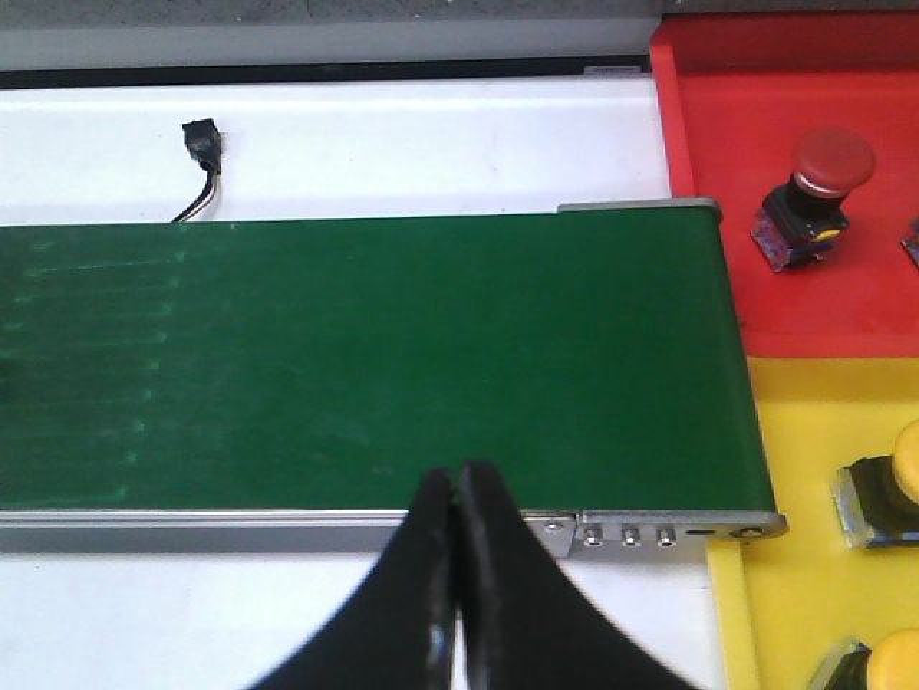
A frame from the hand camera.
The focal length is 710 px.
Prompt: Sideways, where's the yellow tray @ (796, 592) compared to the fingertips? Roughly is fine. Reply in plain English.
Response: In the left-right direction, the yellow tray @ (796, 592) is displaced from the claw by 148 millimetres right.

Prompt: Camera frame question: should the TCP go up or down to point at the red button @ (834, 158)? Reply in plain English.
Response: To be aimed dead at the red button @ (834, 158), I should move in my camera view up.

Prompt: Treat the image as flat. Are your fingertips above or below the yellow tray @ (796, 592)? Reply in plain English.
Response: In the image, the fingertips are above the yellow tray @ (796, 592).

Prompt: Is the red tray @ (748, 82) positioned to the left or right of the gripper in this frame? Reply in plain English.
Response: Measured against the claw, the red tray @ (748, 82) lies right.

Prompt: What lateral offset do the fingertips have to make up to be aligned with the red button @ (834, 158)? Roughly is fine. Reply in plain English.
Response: Laterally, the red button @ (834, 158) lies away from the gripper tips by 177 millimetres right.

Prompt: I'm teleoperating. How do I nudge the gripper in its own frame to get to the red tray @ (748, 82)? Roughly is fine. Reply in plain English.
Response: In the end effector's own frame, reaching the red tray @ (748, 82) takes a move of 189 millimetres right, 57 millimetres up and 404 millimetres forward.

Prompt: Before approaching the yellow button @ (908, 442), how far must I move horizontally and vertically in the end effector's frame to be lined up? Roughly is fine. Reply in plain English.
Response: The alignment correction needed for the yellow button @ (908, 442) in the gripper's own frame is 171 millimetres right and 67 millimetres down.

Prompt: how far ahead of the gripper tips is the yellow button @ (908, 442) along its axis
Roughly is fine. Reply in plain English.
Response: Along the gripper's pointing direction, the yellow button @ (908, 442) lies ahead of the fingertips by 146 millimetres.

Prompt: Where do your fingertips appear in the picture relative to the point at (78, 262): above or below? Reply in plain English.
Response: The fingertips appear below the point at (78, 262) in the picture.

